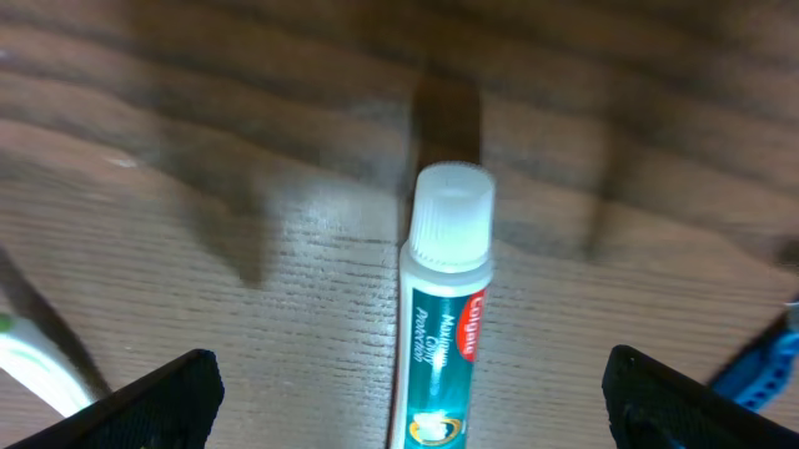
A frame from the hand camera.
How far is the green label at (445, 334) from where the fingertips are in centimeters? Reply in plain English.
Looks like 1.4 centimeters.
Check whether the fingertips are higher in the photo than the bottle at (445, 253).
No.
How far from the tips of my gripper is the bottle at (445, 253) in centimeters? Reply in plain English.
My estimate: 3.1 centimeters.
